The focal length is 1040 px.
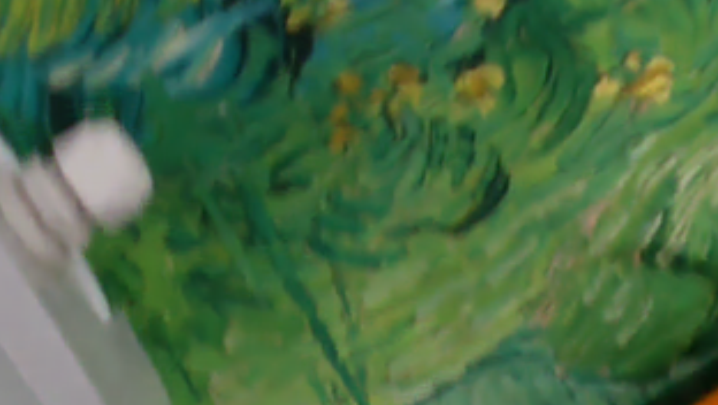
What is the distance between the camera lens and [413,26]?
1.510ft

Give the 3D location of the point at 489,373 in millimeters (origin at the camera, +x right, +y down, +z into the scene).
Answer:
(60, 79, 474)

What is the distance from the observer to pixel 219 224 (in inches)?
18.12

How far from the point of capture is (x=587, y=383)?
0.477m

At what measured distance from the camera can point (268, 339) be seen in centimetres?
46.5

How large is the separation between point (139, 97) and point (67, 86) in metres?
0.030

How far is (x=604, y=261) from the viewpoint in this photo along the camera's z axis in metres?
0.474

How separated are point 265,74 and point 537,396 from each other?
192 millimetres

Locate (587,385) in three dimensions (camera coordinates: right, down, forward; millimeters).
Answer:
(106, 85, 477)

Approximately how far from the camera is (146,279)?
45.9cm

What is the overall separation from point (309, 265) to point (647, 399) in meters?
0.170

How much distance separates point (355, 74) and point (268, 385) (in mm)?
144

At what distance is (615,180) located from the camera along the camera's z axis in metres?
0.472

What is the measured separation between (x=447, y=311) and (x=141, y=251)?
140 mm

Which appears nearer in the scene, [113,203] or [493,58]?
[113,203]

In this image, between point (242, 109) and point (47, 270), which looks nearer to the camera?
point (47, 270)

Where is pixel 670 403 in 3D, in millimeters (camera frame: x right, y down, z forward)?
(146, 94, 481)

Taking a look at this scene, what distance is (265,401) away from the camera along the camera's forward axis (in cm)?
46.6

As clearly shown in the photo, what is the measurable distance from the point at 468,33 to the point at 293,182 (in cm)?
10.1

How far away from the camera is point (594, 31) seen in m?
0.467
